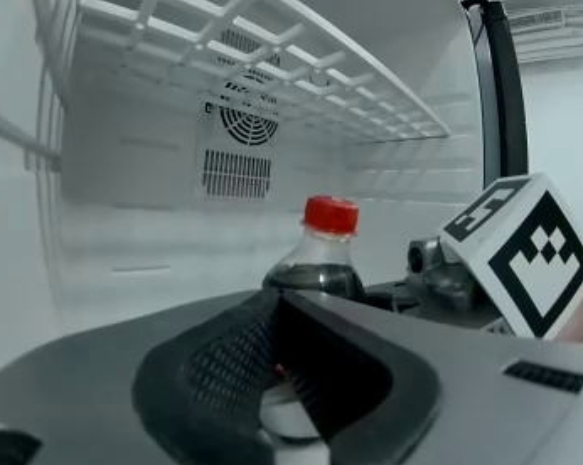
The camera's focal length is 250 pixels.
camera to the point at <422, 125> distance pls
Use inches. The camera is 9.5 inches from the point at <422, 125>.
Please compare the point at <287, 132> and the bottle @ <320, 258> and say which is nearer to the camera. The bottle @ <320, 258> is nearer.
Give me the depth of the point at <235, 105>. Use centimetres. Maybe 23.6 centimetres.
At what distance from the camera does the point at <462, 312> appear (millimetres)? Close to 122 millimetres.
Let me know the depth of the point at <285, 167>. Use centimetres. Its depth is about 31.7 centimetres.
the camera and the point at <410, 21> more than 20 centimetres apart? yes
